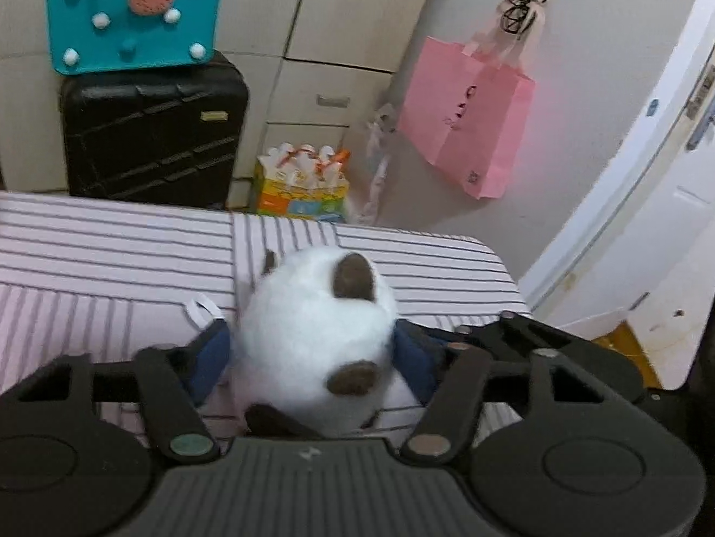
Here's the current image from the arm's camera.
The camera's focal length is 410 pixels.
Which way, closer to the camera or farther from it, must the pink paper bag seen at (x=467, y=101) be carried to arrive at the white plush toy seen at (x=317, y=323)?
=> Closer.
Would a person carrying the white plush toy seen at (x=317, y=323) over to the pink paper bag seen at (x=467, y=101) have to move it toward the right or the left side of the photo?
=> Right.
From this view, does the white plush toy seen at (x=317, y=323) appear narrower than 8.9 centimetres? (Y/N)
=> Y.
To head to the white plush toy seen at (x=317, y=323), should the pink paper bag seen at (x=467, y=101) move down or up in the image?
=> Down.
